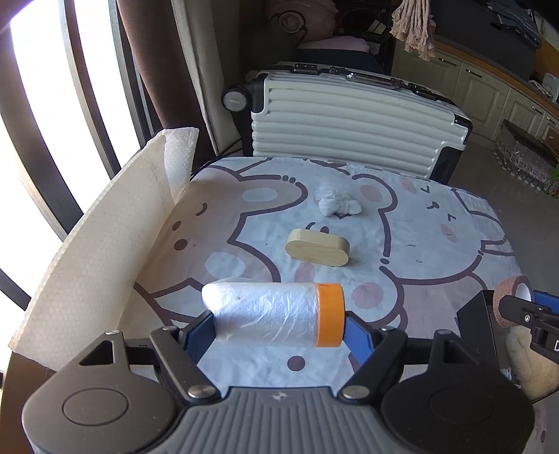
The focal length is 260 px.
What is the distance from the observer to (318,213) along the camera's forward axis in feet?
1.472

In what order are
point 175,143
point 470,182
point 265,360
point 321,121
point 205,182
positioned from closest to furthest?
point 265,360, point 175,143, point 321,121, point 205,182, point 470,182

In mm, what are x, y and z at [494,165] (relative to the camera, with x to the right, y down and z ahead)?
(1168, -489, 985)

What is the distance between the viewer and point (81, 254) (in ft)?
0.814

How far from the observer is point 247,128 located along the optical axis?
1.780 ft

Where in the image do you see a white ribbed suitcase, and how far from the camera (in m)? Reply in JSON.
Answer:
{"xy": [349, 118], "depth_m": 0.454}

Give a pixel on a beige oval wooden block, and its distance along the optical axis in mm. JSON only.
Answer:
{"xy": [317, 247], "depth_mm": 360}

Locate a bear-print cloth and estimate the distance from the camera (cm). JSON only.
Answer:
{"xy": [419, 238], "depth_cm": 41.8}

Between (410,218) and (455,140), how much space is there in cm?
22.4

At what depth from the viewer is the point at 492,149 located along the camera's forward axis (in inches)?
42.61

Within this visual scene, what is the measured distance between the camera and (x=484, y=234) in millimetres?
429

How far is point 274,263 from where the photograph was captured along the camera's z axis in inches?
15.21

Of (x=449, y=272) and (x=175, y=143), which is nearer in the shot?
(x=449, y=272)

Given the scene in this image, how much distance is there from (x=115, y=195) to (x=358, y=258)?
36.9 cm

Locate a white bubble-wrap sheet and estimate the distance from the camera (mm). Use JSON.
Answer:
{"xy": [104, 244], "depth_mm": 283}

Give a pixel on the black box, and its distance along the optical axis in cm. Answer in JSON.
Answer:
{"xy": [479, 324], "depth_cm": 26.5}

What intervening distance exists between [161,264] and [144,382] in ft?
1.207

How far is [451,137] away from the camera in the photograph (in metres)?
0.428

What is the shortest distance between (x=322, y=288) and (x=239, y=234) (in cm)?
29.4

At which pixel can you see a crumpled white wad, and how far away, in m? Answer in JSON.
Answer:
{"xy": [337, 202], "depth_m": 0.425}

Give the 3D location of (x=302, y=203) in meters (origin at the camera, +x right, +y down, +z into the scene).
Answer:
(0.042, -0.094, 0.465)

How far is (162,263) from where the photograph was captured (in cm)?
39.6

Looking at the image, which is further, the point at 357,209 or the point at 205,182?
the point at 205,182
